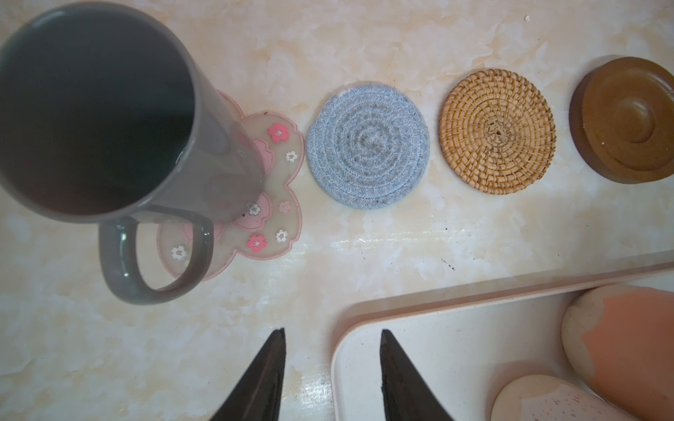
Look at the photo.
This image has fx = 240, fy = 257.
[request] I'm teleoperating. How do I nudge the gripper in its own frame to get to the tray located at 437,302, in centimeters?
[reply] 9.0 right, then 7.2 down, then 8.3 forward
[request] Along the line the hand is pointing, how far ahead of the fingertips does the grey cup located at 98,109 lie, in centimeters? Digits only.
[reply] 6.9
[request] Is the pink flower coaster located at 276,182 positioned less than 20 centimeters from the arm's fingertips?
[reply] yes
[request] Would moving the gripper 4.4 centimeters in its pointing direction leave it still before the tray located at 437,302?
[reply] yes
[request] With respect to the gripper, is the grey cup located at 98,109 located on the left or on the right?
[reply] left
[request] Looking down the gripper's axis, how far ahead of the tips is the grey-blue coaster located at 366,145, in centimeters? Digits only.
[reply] 14.4
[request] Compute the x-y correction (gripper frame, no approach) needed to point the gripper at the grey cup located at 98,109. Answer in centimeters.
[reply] 12.3 left, then 7.5 up
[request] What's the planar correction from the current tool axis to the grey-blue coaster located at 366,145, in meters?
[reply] 0.029 right, then 0.040 up
